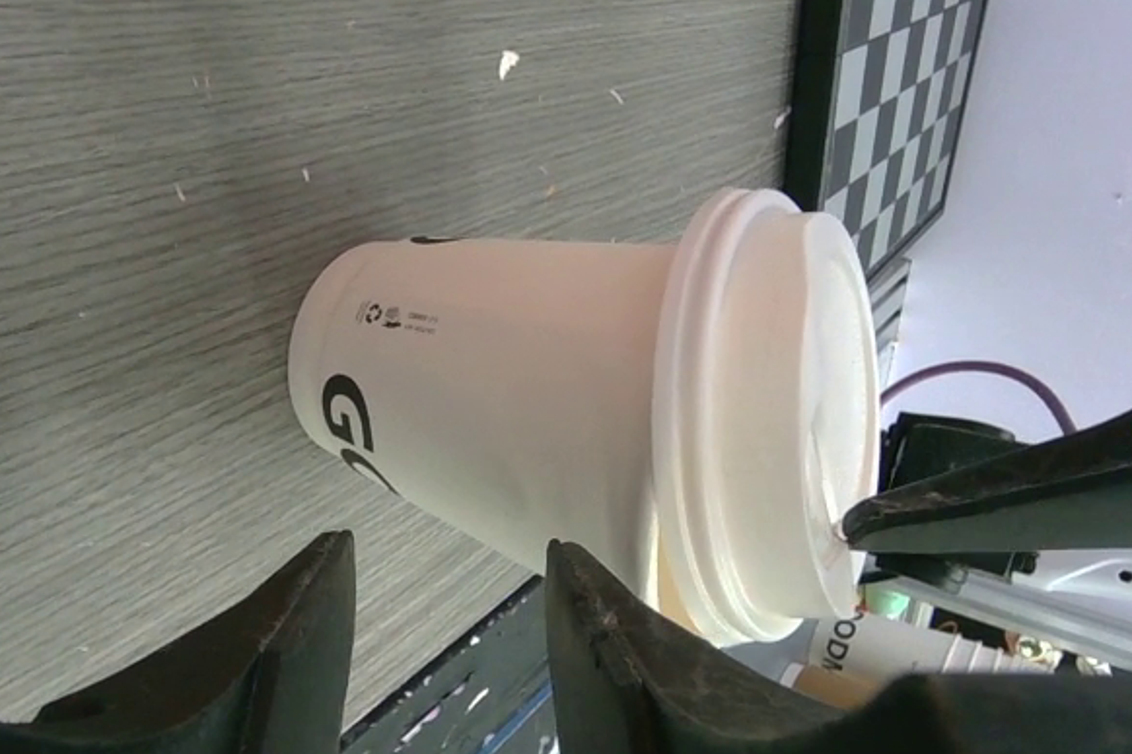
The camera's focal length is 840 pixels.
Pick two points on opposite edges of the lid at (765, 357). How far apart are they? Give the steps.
Real size ≈ 8.1 cm
Endpoints: (765, 191), (765, 640)
Size in the image = 640 − 191 = 449 px
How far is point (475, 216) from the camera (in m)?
0.254
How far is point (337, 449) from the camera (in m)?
0.211
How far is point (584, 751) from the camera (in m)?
0.100
